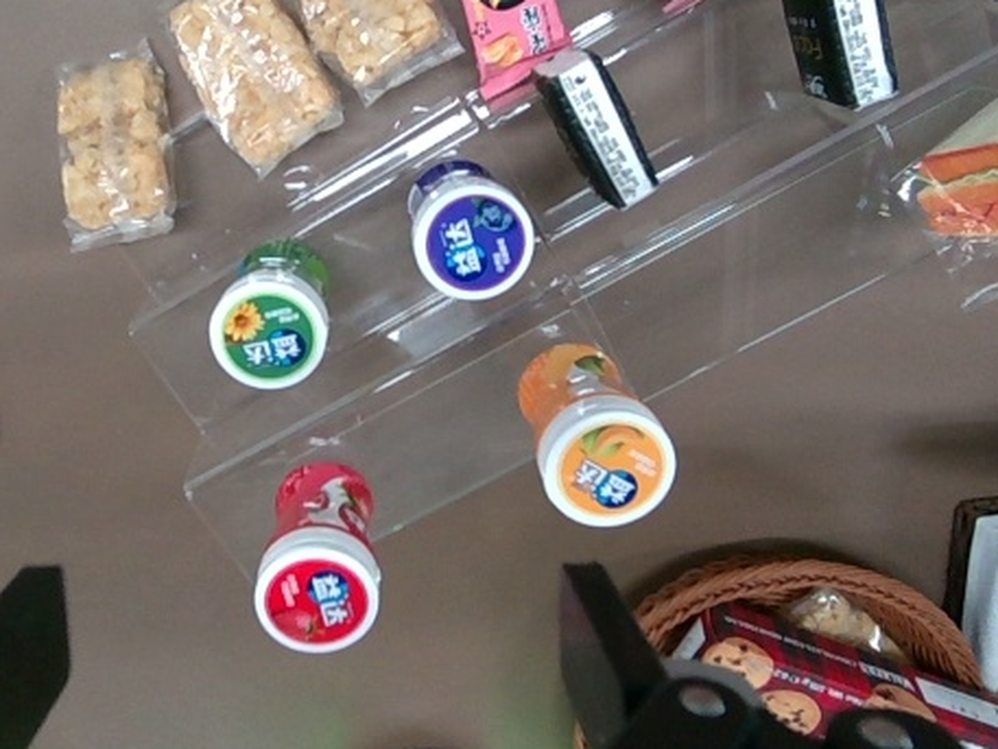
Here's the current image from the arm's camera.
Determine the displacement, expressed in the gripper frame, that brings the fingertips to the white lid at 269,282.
Travel 4.0 centimeters to the left, 2.3 centimeters up and 24.1 centimeters forward.

